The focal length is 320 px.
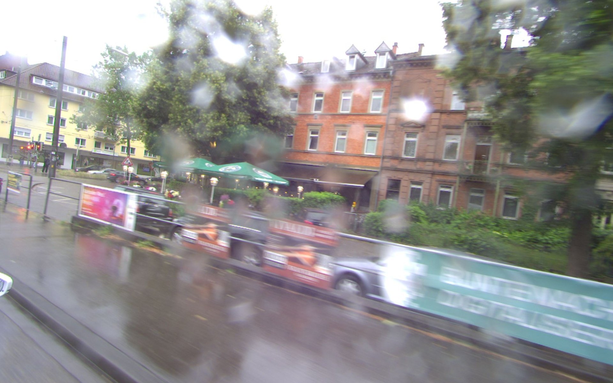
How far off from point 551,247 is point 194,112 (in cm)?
2362

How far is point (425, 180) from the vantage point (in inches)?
952

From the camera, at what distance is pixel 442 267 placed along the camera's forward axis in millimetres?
3731

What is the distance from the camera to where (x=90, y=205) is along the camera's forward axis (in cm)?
781

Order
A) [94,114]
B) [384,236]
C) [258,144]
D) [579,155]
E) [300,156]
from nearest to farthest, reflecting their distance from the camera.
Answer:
[579,155], [384,236], [258,144], [300,156], [94,114]

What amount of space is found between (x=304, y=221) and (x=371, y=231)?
6.09 metres

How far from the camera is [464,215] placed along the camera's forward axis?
20493mm

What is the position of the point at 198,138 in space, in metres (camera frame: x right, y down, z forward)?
(-7.70, -4.20, 22.11)

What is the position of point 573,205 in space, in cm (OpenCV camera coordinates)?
(825, 15, 978)

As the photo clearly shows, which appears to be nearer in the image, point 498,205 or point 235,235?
point 235,235

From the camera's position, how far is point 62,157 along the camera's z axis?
189ft

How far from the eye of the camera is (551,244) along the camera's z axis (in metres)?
17.2

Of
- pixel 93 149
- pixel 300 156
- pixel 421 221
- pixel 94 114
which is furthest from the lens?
pixel 93 149

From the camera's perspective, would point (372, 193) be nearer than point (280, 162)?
Yes

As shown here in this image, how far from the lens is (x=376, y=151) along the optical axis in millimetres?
26365

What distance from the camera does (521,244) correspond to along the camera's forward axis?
59.5ft

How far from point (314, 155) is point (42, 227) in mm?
23439

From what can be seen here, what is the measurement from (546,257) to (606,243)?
2336mm

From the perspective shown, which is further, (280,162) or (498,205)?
(280,162)

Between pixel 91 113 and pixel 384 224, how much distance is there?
3628 cm

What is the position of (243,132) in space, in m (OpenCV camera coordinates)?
(-4.79, -4.86, 23.46)

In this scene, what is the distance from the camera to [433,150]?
942 inches

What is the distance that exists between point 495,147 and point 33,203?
2619 cm
